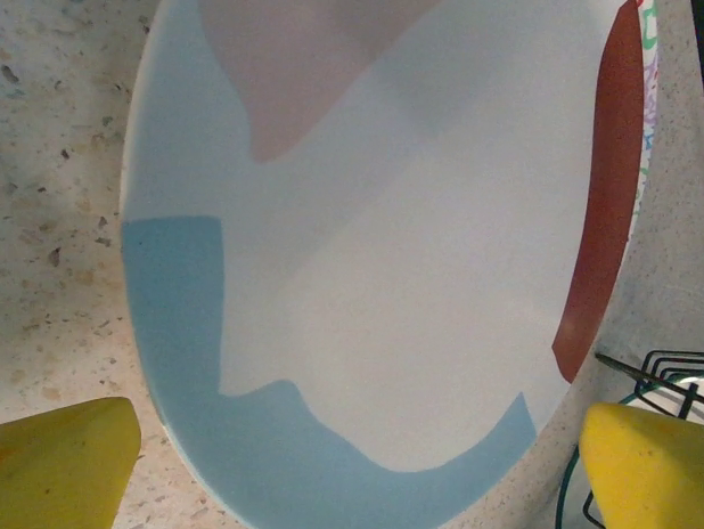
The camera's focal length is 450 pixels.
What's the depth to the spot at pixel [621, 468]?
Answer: 8.0 centimeters
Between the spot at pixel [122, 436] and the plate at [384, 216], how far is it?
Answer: 9.4 centimeters
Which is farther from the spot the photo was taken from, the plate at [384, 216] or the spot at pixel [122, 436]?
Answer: the plate at [384, 216]
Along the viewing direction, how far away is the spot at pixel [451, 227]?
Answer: 16.6 centimeters
